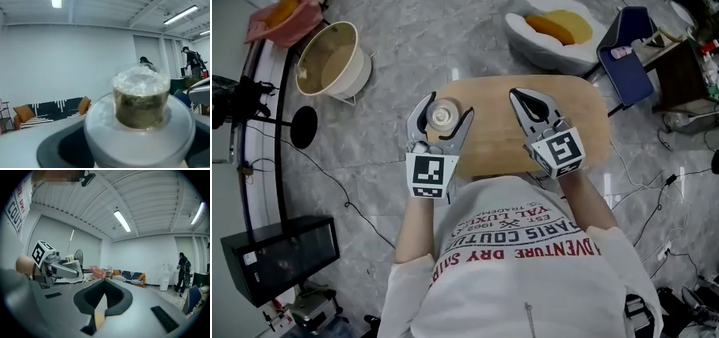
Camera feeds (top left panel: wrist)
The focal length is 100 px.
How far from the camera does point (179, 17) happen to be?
2154 millimetres

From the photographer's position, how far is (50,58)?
9.201ft

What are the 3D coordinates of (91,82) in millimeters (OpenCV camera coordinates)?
(-382, -47, 3155)

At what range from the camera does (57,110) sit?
2.75 metres

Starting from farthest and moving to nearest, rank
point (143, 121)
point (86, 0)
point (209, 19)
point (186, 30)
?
point (186, 30), point (209, 19), point (86, 0), point (143, 121)

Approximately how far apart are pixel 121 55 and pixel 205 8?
11.318 ft

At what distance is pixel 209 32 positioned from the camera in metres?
3.23

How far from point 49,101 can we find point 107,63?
192.8 centimetres

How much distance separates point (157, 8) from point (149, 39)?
1758 millimetres

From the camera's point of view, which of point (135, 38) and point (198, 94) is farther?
point (135, 38)

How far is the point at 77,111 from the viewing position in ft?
8.78

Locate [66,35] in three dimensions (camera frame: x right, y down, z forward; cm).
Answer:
(-115.4, -131.9, 289.0)

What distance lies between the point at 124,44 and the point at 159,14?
1590 mm

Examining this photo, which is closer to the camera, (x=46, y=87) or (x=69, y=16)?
(x=69, y=16)

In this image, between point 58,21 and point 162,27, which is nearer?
point 58,21

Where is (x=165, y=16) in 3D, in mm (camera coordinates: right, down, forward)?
(1968, -2310, 2661)

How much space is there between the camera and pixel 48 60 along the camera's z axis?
2790mm

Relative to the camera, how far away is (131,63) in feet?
11.57

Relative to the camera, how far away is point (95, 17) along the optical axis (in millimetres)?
2892

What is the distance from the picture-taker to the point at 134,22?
2.89 metres

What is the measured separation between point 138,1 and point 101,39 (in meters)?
1.59

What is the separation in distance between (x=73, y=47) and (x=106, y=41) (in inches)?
40.30

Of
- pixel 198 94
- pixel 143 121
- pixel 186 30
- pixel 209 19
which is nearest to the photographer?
pixel 143 121
